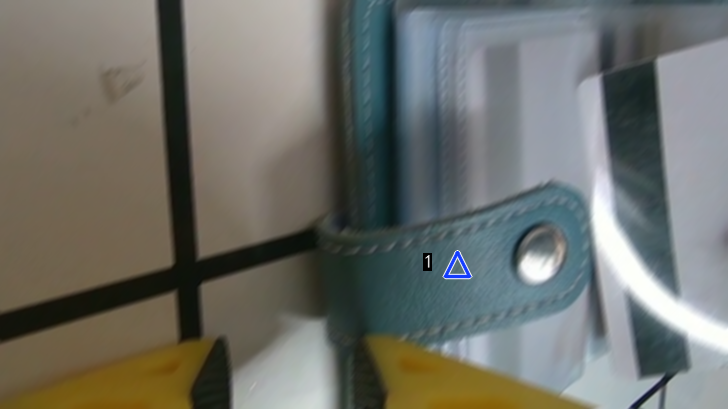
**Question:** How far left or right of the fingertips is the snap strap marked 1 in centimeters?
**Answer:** right by 2.7 cm

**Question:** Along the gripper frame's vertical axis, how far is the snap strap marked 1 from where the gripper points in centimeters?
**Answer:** up by 1.6 cm

